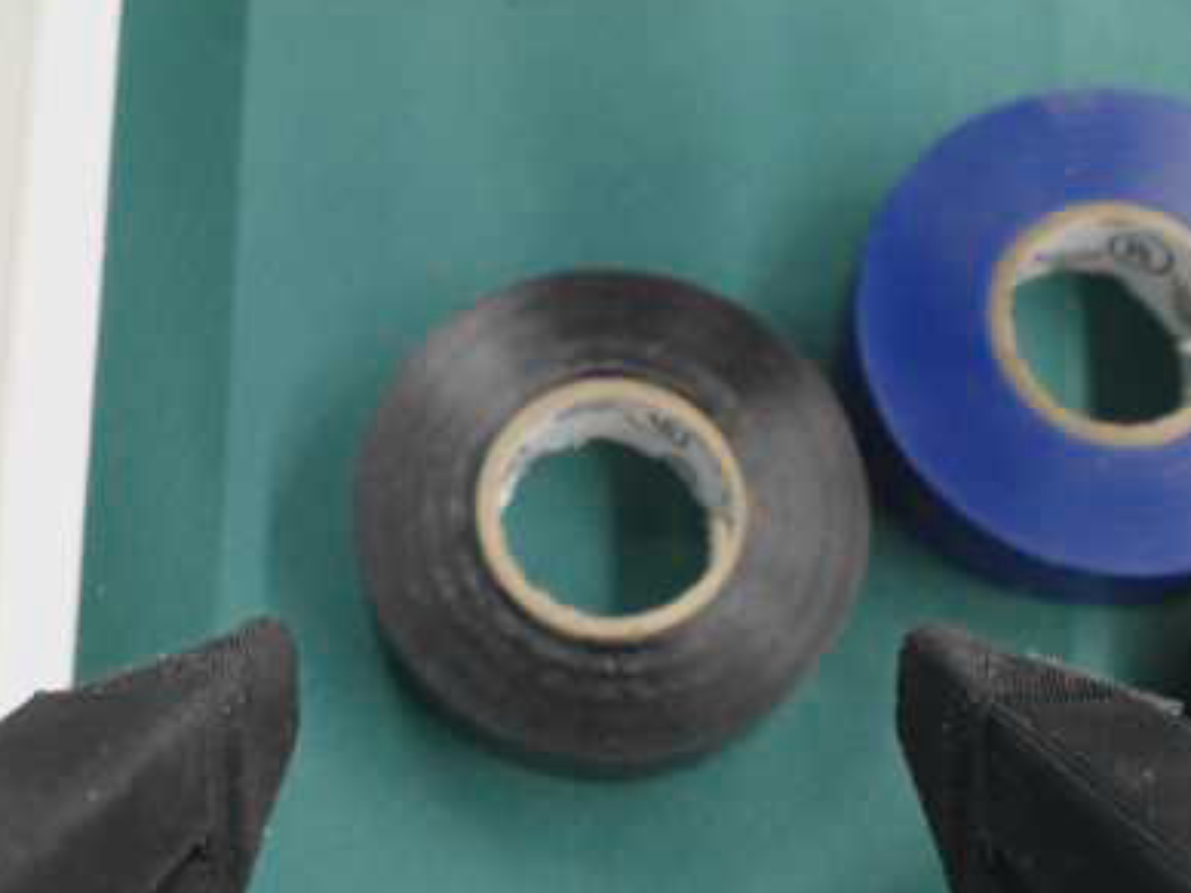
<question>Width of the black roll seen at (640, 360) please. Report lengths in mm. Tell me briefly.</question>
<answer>Around 68 mm, I'd say.</answer>
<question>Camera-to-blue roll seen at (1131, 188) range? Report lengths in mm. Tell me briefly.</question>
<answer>Estimated at 285 mm.</answer>
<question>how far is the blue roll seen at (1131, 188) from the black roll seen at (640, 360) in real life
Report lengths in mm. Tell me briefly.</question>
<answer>Straight line: 78 mm.</answer>
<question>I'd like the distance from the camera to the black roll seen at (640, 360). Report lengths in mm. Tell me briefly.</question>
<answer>Around 272 mm.</answer>
